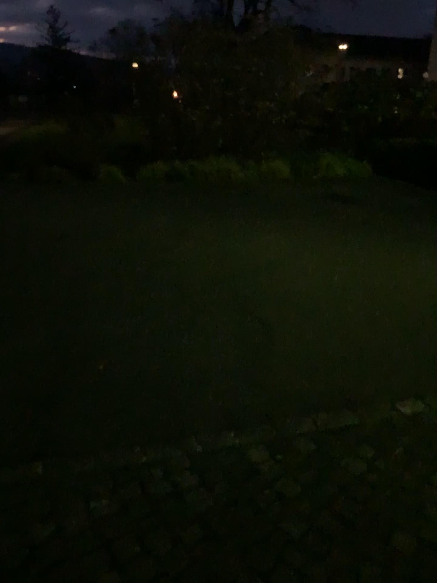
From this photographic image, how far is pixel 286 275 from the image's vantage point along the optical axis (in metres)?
4.00

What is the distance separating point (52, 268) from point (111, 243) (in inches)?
32.2

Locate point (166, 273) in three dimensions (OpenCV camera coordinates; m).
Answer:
(-0.42, -0.10, 4.00)

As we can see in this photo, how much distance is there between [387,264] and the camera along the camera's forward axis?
14.2 feet

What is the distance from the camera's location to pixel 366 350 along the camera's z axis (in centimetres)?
288

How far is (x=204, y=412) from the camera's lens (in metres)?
2.32

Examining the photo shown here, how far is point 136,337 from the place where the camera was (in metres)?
2.99

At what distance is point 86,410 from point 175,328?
935mm

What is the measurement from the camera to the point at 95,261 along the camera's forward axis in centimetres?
424

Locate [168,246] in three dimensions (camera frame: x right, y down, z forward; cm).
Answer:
(-47, -38, 471)

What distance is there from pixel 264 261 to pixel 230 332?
137 cm

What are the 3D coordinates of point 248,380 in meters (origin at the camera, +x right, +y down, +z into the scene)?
(0.16, 0.50, 2.57)

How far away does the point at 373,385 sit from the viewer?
254cm

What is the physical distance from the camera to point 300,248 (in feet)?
15.3

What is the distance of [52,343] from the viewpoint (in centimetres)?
287

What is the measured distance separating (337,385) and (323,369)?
0.53 feet
